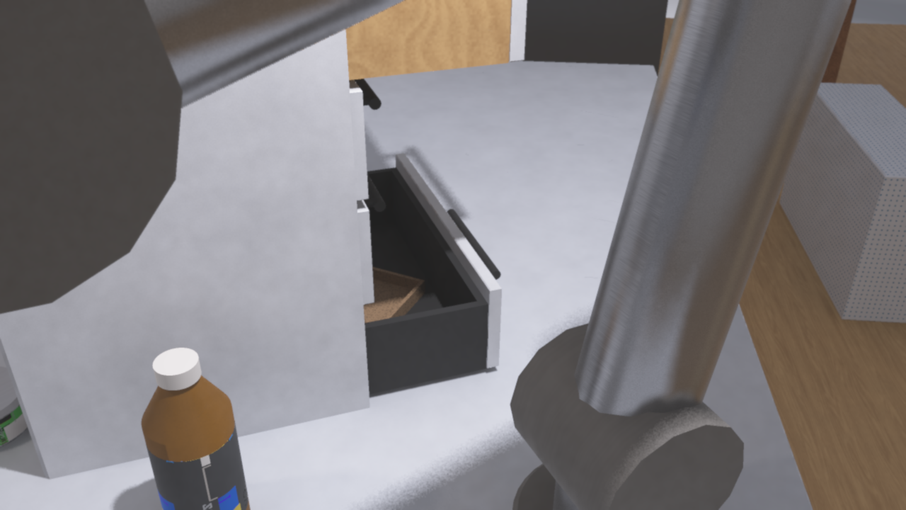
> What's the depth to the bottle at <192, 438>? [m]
roughly 0.557 m
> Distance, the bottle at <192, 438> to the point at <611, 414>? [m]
roughly 0.281 m
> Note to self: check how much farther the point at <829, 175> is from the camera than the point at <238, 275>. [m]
roughly 1.766 m
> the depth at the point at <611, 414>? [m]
roughly 0.506 m
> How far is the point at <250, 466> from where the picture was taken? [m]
roughly 0.685 m
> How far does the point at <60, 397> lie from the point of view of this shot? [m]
roughly 0.638 m
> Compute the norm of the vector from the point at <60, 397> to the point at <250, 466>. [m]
roughly 0.159 m
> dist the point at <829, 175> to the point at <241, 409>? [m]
roughly 2.167 m
